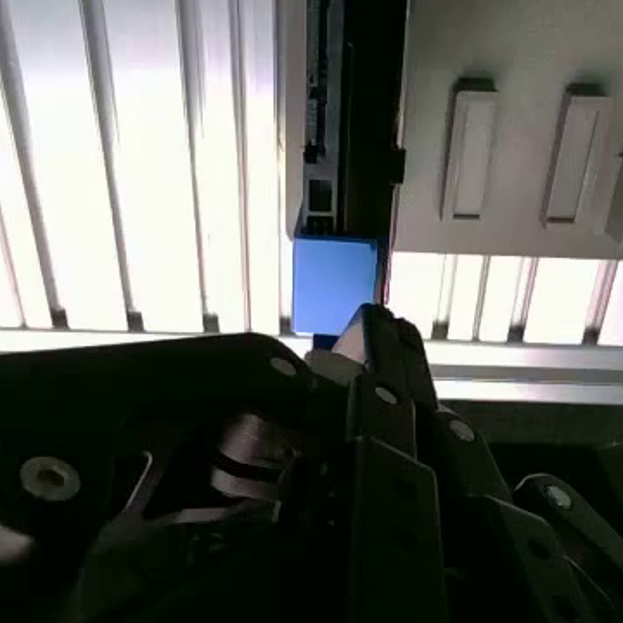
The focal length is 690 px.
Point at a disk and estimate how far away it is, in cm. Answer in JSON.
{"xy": [334, 282], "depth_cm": 17.7}
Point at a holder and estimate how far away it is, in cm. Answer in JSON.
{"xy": [559, 75], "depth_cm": 27.9}
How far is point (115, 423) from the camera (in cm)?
8.6
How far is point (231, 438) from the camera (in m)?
0.108
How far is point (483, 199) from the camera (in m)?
0.307
